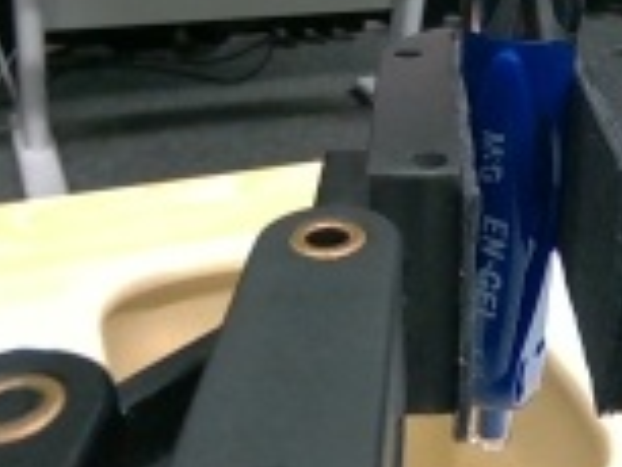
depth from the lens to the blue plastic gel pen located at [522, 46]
0.097 m.
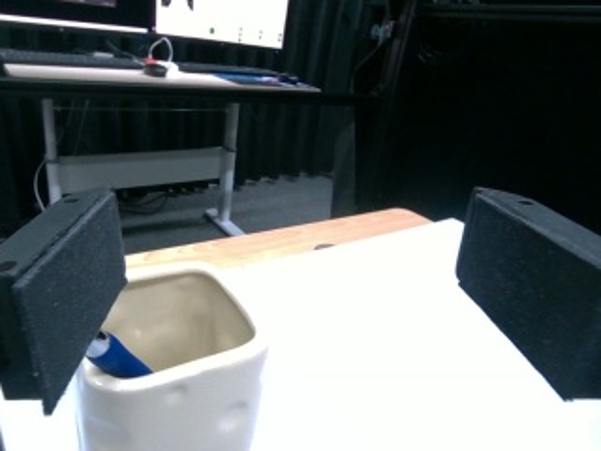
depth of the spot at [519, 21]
1.171 m.
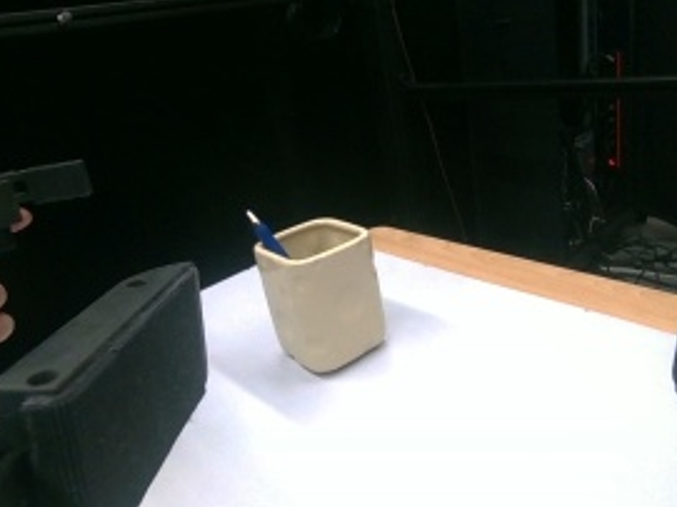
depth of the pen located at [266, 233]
0.466 m.
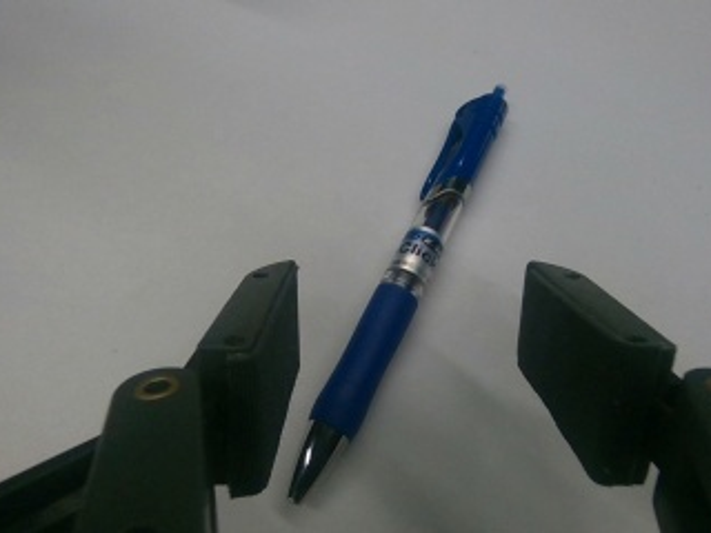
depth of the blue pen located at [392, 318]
0.119 m.
